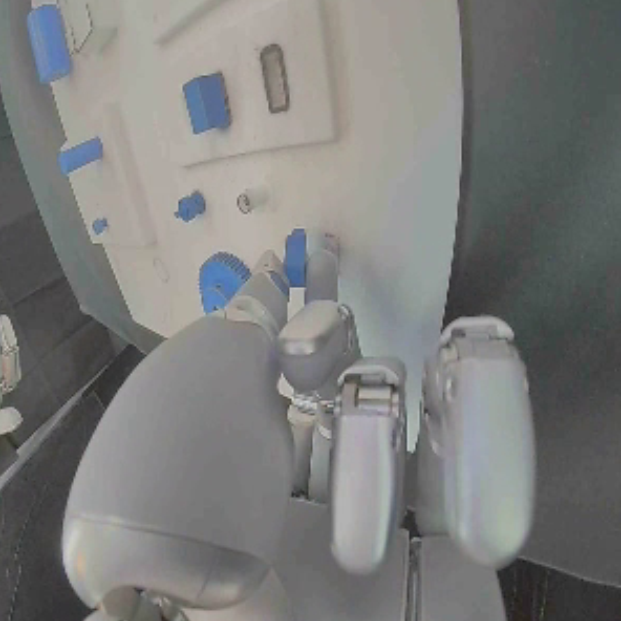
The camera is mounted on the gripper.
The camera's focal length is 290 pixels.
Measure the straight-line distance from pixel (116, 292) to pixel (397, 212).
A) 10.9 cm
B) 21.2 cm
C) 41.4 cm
C
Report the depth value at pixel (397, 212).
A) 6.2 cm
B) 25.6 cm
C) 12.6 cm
C
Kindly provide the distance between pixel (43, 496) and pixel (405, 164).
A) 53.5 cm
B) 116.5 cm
B
